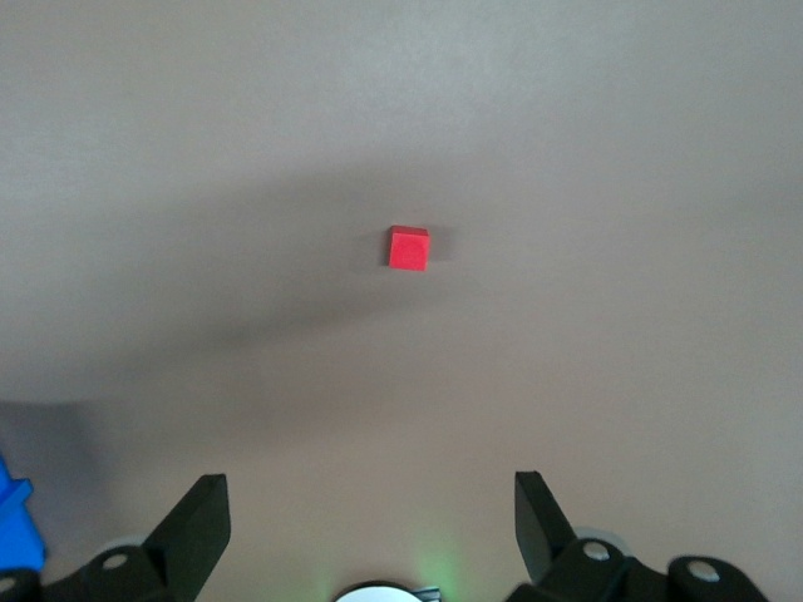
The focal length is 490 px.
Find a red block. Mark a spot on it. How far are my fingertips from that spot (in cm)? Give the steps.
Where the fingertips would meet: pixel (372, 479), depth ≈ 16.4 cm
Red block: pixel (408, 241), depth ≈ 47.4 cm
Forward = object depth - fingertip depth = 47.4 - 16.4 = 31.0 cm
Right of the fingertips ≈ 1.4 cm
Down from the fingertips ≈ -12.0 cm
Distance = sqrt(forward^2 + right^2 + down^2) = sqrt(31.0^2 + 1.4^2 + (-12.0)^2) = 33.3 cm
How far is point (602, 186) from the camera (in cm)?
48.6
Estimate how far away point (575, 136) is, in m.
0.468
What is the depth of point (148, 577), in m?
0.098
